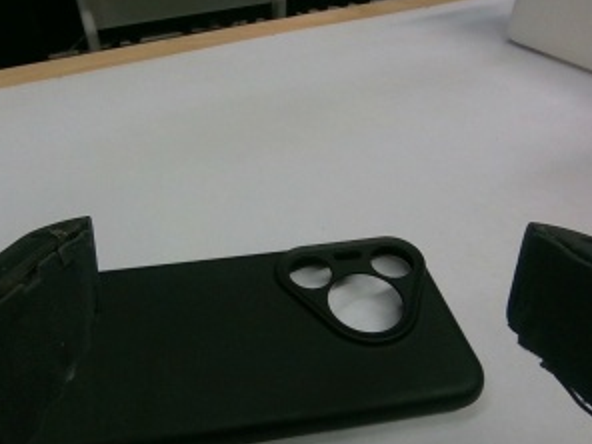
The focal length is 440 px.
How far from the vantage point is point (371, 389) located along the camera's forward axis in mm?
147

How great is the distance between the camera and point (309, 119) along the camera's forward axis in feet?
0.994

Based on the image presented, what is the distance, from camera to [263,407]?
140 millimetres

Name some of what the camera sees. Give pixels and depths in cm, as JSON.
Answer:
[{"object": "flat black phone case", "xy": [261, 351], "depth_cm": 15.5}]

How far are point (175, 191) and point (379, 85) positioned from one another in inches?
7.61

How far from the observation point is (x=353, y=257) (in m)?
0.194

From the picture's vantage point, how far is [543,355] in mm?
85

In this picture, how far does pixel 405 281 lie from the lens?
18.1cm

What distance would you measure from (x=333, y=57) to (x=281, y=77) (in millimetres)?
64

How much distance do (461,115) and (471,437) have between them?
23.0 centimetres

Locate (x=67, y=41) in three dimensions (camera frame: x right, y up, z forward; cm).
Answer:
(-83.9, 66.4, 152.6)

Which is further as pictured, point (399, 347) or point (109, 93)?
point (109, 93)

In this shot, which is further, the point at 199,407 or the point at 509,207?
the point at 509,207

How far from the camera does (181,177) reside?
0.248 m

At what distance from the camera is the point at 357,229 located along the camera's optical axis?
0.220 metres

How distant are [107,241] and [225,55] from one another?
0.788 feet

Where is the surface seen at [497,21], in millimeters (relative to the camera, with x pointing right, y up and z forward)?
(210, 211, 470)

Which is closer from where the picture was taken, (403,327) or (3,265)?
(3,265)
